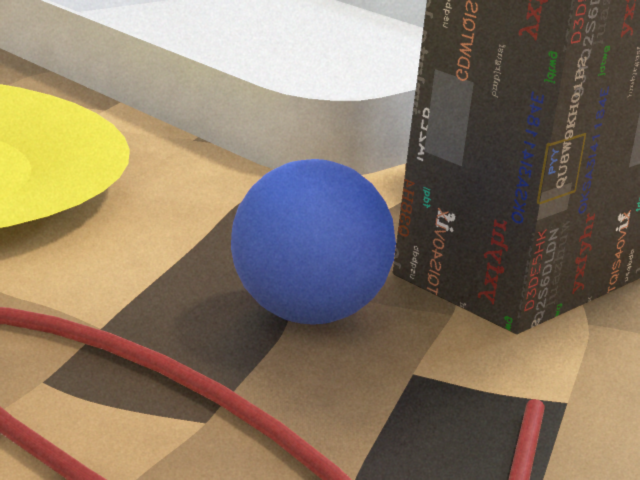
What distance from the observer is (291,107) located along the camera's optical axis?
57.0 cm

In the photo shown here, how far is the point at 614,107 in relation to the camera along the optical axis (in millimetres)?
447

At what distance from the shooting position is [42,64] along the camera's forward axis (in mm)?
694

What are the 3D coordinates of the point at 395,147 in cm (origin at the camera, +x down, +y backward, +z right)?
(-4.3, -59.8, 3.5)

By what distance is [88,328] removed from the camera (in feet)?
1.376

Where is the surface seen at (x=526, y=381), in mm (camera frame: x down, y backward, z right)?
(47, -425, 68)

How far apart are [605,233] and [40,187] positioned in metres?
0.222

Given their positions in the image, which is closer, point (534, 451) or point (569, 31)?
point (534, 451)

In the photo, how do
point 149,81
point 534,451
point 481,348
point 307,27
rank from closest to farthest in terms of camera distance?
point 534,451 → point 481,348 → point 149,81 → point 307,27

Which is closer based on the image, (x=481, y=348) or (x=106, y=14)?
(x=481, y=348)

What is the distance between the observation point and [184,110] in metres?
0.618

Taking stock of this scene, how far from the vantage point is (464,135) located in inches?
17.74

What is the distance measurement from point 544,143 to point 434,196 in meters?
0.054

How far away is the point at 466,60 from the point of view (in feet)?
1.452

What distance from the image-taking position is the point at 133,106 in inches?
25.42

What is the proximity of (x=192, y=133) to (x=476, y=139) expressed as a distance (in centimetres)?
20.6

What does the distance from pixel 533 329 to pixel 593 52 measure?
10.2 centimetres
